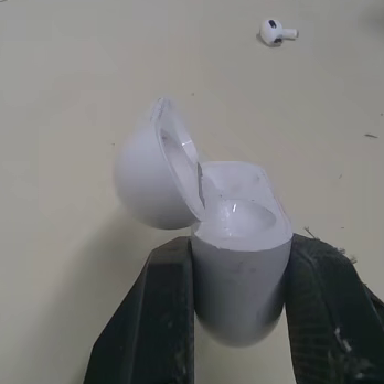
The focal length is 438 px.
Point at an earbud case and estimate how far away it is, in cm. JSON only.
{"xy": [230, 237], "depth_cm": 8.1}
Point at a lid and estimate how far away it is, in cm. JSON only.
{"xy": [149, 177], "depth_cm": 8.6}
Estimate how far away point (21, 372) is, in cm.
12.0
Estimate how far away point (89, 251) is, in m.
0.152
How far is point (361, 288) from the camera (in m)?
0.070
